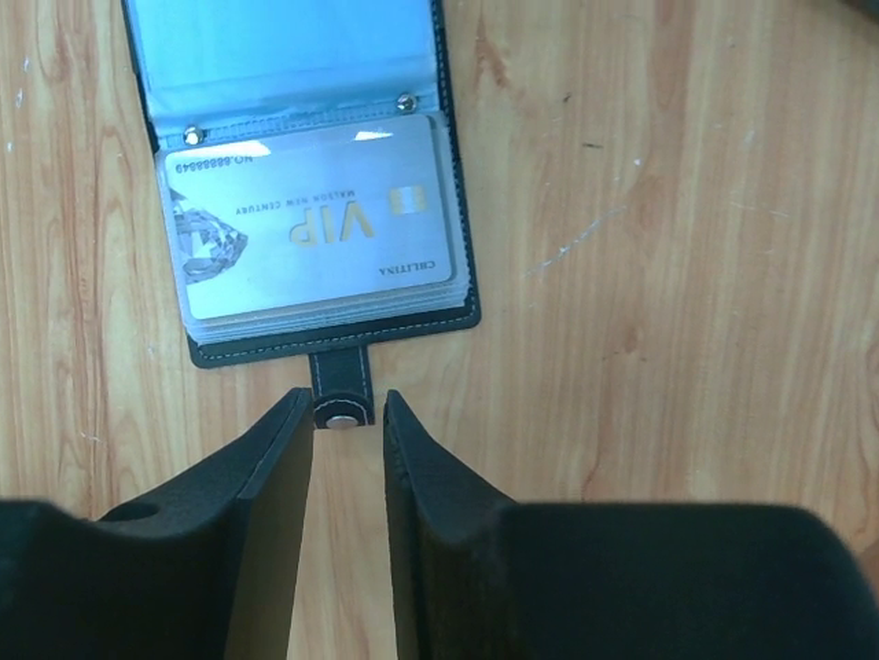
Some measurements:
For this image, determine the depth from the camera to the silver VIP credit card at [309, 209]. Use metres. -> approx. 0.190 m
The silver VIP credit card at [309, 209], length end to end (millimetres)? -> approx. 88 mm
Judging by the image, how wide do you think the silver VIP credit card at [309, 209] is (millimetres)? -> approx. 54 mm
